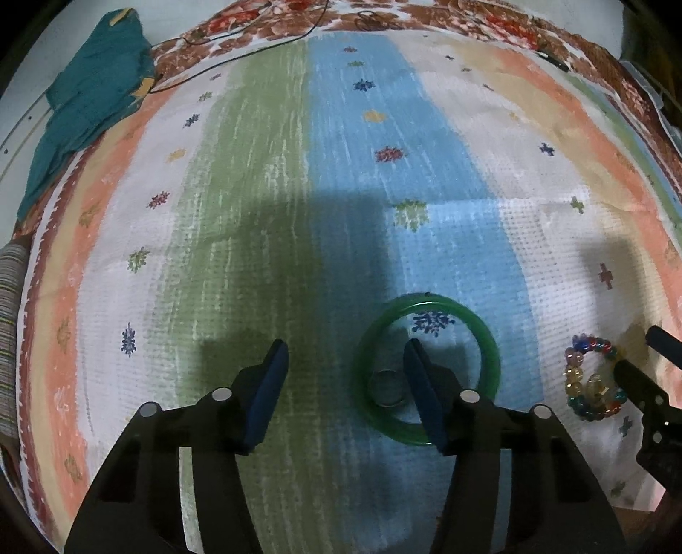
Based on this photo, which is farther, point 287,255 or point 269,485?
point 287,255

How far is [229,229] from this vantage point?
15.1cm

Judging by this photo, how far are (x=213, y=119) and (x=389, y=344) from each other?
0.866 feet

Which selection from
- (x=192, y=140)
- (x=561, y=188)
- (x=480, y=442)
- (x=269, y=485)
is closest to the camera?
(x=480, y=442)

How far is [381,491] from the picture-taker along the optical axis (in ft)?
0.31

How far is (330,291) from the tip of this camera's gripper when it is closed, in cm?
3.1

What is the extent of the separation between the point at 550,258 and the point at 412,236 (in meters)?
0.09

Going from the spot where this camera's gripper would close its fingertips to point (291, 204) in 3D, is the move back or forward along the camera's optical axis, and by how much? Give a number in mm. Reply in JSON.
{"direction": "forward", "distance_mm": 24}

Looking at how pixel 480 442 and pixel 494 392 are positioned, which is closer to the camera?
pixel 480 442

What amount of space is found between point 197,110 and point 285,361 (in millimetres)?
295

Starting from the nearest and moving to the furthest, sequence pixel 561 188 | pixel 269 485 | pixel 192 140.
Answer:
pixel 269 485 → pixel 561 188 → pixel 192 140

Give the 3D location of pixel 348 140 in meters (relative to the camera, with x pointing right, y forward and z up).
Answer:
(0.003, 0.173, 0.103)

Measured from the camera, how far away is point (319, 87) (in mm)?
209

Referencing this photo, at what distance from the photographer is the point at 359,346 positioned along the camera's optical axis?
12.2 centimetres

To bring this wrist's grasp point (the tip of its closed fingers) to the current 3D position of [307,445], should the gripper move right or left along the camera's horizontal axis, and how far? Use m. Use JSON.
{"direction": "left", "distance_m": 0.017}

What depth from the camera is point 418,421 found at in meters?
0.11

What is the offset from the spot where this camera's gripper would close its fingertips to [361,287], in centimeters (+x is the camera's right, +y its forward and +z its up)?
(0.8, 0.2, 3.2)

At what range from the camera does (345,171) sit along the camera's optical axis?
0.16 m

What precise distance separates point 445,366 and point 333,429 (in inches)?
2.40

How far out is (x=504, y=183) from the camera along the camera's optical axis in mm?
148

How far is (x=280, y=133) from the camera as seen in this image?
0.18 meters

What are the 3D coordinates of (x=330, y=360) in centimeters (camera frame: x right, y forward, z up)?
(-0.7, 12.0, -3.8)

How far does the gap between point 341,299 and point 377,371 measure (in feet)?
0.13

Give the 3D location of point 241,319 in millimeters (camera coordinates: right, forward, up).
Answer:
(-54, 129, -20)

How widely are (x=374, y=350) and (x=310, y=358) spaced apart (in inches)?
1.23

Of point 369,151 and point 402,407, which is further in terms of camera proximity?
point 369,151

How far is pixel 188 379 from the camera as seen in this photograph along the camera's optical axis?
11.6cm
